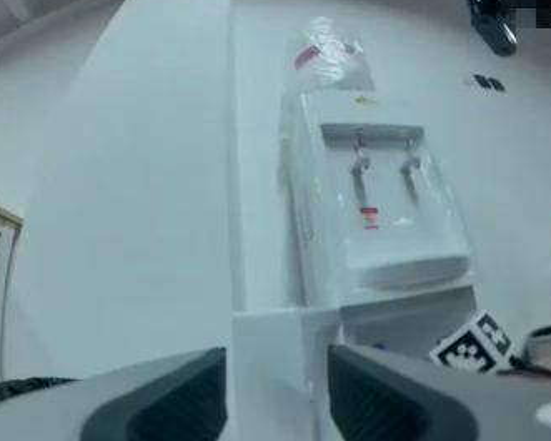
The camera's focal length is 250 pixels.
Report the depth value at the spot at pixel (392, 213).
455 mm.
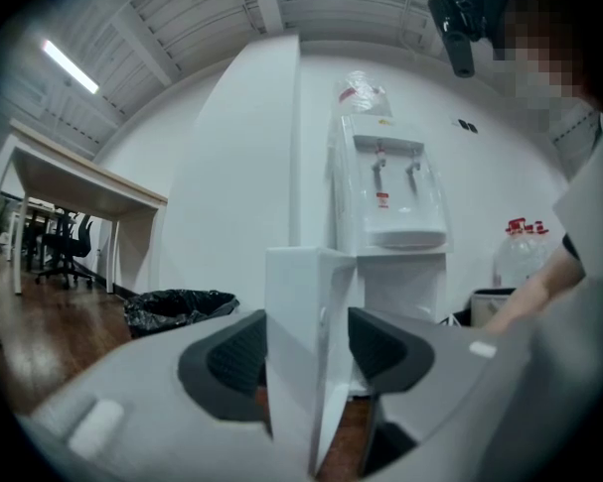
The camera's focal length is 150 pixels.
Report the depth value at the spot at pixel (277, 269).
89 mm.
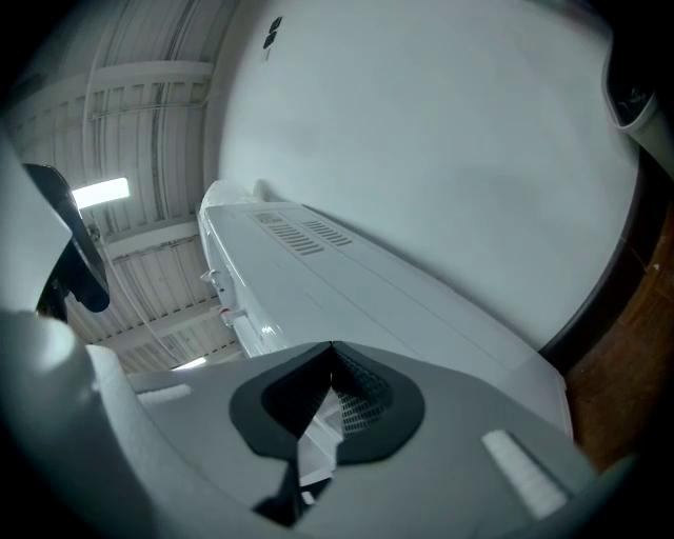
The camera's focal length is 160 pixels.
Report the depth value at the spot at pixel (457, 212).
222 mm.
